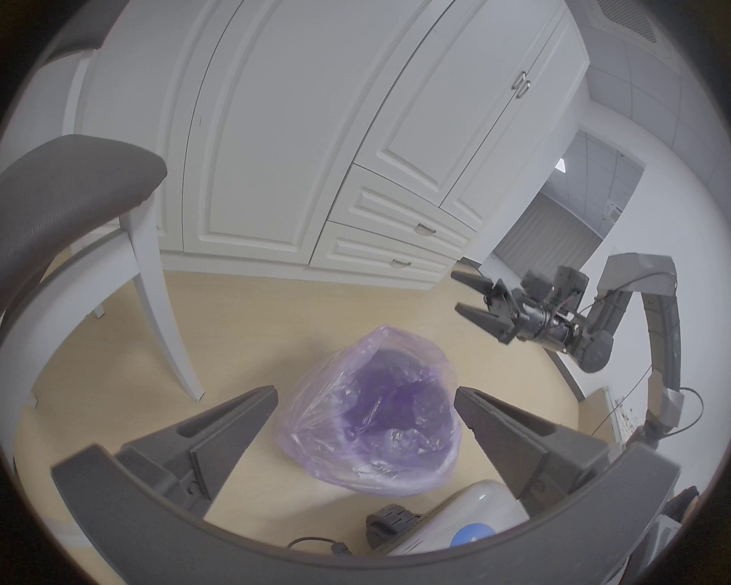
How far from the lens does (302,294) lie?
68.6 centimetres

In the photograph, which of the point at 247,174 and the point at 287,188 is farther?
the point at 287,188

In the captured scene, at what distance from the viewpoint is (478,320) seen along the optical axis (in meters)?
0.221

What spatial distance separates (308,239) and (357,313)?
1.067ft

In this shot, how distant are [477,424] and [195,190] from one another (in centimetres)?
61.5

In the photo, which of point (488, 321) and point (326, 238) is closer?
point (488, 321)

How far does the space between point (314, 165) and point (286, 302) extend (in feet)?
1.378

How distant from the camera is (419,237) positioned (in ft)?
2.588

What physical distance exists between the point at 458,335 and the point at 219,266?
1111 mm

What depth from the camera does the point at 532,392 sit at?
930 mm

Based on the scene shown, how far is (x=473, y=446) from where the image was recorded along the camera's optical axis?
0.508 metres

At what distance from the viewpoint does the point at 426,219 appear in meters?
0.722

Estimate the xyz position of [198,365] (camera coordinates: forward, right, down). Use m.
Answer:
(0.354, -0.384, 0.165)

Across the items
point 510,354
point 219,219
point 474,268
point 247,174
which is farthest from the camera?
point 474,268

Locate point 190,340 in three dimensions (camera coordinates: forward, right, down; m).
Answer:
(0.379, -0.430, 0.115)

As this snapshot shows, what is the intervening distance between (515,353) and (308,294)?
4.846 feet

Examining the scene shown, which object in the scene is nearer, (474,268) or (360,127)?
(360,127)

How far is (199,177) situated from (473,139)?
32.60 inches

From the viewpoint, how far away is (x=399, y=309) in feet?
2.962

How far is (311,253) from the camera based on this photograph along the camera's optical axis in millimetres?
646

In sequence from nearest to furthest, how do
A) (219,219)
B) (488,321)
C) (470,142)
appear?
(488,321) → (219,219) → (470,142)

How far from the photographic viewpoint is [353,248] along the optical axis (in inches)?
27.58

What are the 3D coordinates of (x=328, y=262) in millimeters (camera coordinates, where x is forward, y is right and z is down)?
(705, -134, -112)
